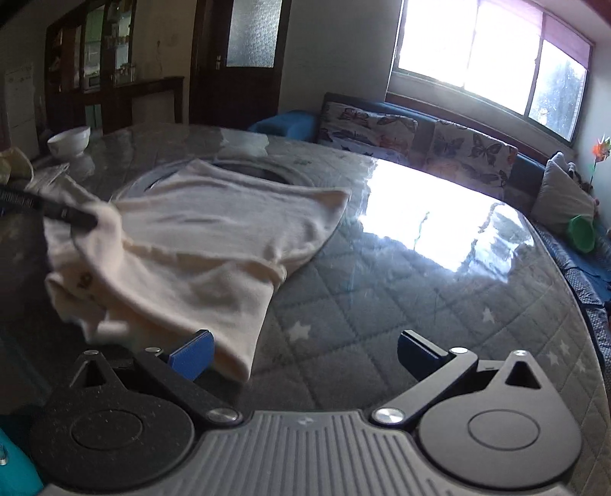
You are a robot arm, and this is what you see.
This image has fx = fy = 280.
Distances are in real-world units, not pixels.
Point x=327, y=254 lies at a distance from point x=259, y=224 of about 91mm.
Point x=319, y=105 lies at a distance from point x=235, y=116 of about 815mm.
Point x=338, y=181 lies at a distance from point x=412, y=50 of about 2492mm.
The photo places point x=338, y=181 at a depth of 482mm.
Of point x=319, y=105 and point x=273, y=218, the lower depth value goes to point x=273, y=218.
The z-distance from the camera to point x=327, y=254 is 310mm.
